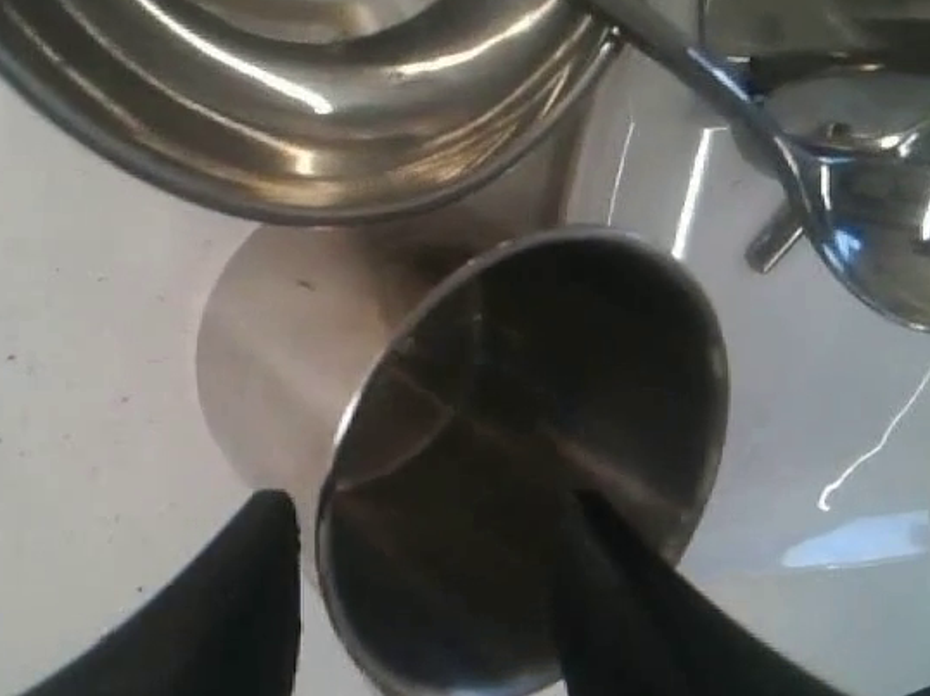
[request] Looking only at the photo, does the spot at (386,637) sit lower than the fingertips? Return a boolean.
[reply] true
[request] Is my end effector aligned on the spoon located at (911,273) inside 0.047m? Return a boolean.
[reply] false
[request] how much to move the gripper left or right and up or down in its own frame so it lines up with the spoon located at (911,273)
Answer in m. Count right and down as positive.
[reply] (0.090, -0.025)
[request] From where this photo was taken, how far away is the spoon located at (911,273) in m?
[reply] 0.159
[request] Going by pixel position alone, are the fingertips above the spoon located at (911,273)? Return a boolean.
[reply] false
